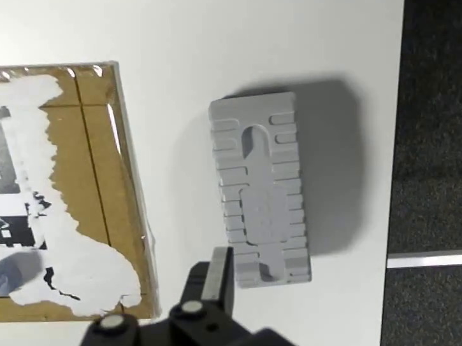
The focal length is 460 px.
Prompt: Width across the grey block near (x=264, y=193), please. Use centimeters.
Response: 4.9

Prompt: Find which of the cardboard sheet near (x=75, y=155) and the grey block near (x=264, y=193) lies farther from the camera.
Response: cardboard sheet

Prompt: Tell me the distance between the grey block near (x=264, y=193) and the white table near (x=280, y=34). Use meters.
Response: 0.103

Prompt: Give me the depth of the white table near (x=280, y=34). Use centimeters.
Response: 29.4

